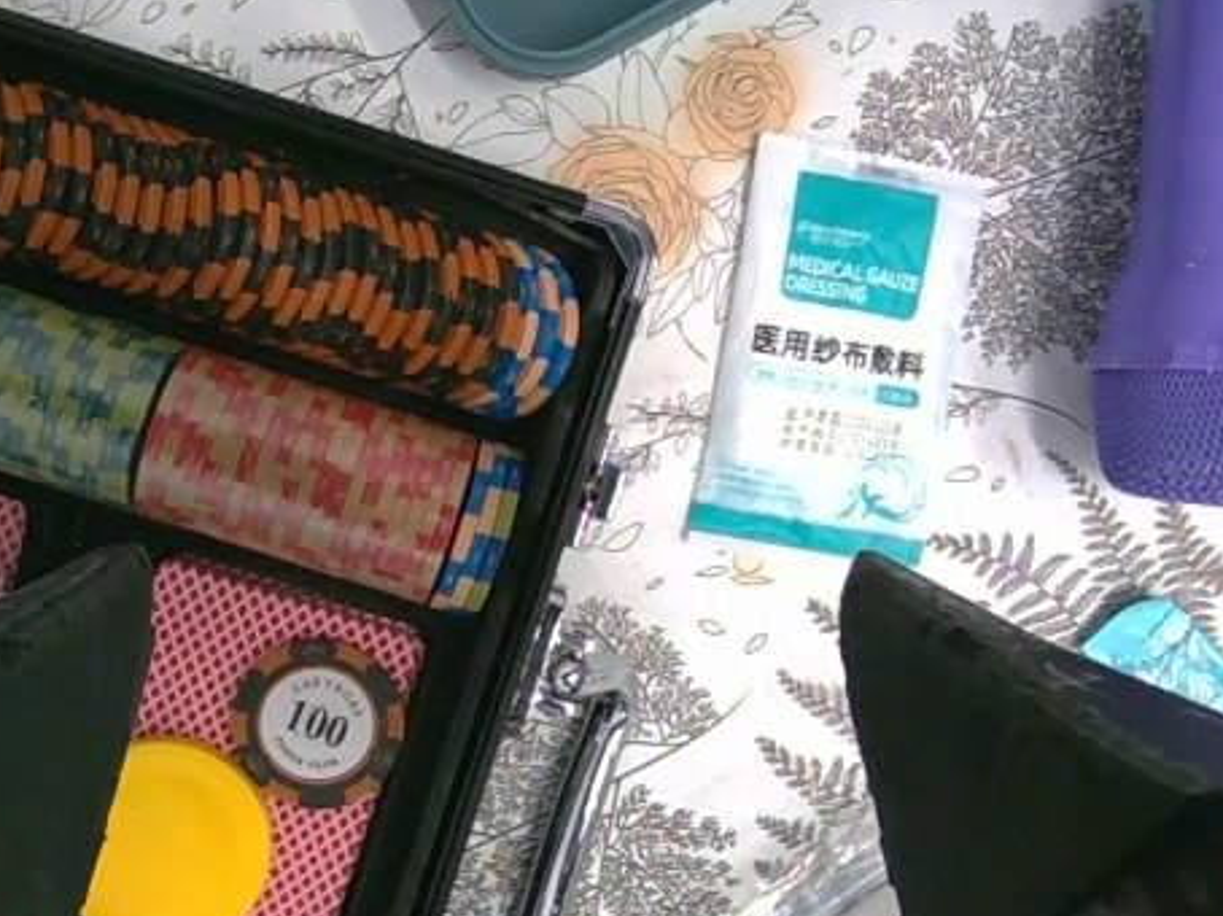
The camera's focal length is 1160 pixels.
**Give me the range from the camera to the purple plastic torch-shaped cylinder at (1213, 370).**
24.7 cm

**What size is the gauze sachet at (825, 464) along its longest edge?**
9.8 cm

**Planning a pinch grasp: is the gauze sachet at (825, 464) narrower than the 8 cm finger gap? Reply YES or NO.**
YES

